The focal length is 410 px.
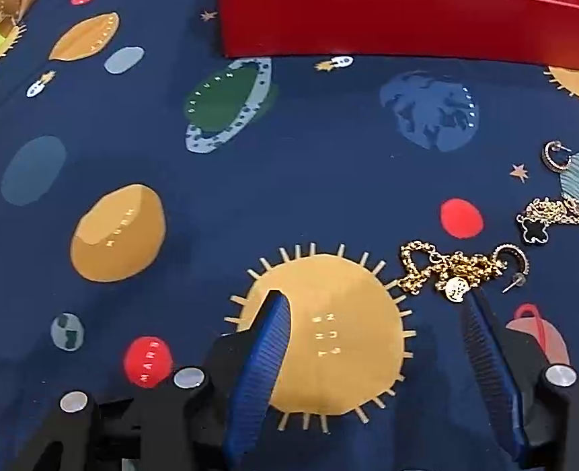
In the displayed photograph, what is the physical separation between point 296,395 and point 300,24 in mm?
172

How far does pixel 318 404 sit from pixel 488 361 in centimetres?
6.8

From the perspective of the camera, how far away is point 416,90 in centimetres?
19.0

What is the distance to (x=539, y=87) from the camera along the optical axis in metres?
0.204

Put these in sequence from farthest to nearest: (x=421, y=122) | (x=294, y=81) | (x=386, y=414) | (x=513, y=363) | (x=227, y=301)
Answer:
(x=294, y=81), (x=421, y=122), (x=227, y=301), (x=386, y=414), (x=513, y=363)

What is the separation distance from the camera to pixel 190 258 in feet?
0.528

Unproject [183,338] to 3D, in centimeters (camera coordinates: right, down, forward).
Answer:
(-4.0, 3.8, 14.7)

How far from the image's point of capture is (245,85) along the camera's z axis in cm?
20.4

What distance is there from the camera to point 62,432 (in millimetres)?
67

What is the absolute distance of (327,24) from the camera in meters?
0.193

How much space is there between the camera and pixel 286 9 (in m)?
0.184

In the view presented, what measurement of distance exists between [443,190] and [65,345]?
173mm

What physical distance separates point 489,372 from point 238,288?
0.097 meters

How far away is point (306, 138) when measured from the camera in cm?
18.7

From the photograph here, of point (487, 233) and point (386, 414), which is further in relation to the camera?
point (487, 233)

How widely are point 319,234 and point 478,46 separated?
149mm

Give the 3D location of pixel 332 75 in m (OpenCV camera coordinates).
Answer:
(0.021, -0.084, 0.207)

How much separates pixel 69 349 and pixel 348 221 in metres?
0.126

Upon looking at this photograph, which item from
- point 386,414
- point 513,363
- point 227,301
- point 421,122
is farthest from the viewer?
point 421,122

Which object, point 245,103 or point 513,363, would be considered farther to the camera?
point 245,103

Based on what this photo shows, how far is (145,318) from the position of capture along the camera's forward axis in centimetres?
15.0

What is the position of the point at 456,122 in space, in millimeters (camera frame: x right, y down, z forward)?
(80, -55, 183)

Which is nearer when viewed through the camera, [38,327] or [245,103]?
[38,327]
